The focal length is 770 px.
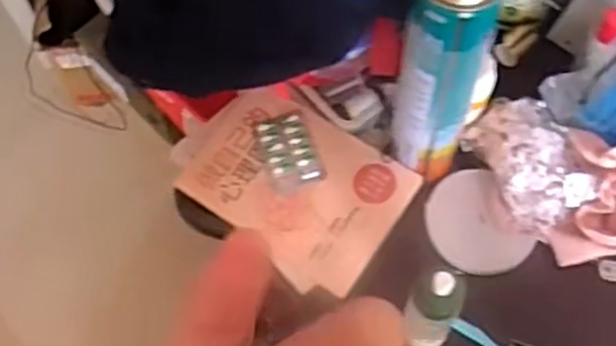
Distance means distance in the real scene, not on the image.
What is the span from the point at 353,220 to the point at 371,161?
6.3cm

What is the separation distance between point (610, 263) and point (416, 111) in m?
0.26

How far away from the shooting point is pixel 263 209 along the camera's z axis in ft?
2.55

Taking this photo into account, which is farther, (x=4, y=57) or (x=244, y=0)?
(x=4, y=57)

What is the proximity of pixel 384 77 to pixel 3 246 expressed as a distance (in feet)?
6.40

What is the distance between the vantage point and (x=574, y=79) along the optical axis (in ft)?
2.44

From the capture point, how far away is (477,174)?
77.8cm

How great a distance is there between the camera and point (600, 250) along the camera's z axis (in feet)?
2.41

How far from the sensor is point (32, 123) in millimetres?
2366

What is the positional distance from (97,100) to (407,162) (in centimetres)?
112.4

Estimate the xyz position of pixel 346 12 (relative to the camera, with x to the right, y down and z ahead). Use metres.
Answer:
(0.034, -0.143, 0.683)

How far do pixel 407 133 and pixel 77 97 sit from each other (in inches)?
45.79

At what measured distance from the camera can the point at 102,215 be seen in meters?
2.56

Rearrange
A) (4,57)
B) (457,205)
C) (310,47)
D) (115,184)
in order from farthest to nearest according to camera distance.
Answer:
(115,184)
(4,57)
(457,205)
(310,47)

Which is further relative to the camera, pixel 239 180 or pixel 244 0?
pixel 239 180

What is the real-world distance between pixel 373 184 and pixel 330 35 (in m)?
0.16

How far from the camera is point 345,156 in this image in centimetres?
78.0

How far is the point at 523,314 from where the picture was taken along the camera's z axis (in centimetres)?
78.7

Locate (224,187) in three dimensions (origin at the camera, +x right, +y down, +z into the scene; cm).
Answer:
(-8.6, 1.5, 79.0)

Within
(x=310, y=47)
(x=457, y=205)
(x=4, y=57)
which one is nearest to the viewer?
(x=310, y=47)

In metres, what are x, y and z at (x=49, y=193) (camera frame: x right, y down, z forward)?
(-0.833, 0.067, 2.461)

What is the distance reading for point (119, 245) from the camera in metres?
2.56

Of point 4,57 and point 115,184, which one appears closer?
point 4,57
